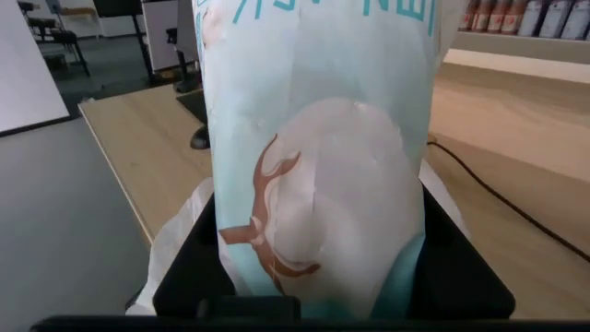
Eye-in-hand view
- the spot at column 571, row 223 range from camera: 396 millimetres
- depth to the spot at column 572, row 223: 395 millimetres
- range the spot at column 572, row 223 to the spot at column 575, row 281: 88 millimetres
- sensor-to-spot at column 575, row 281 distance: 344 millimetres
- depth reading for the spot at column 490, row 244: 390 millimetres
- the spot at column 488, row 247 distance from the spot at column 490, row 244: 7 millimetres
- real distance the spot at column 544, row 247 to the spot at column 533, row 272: 58 millimetres
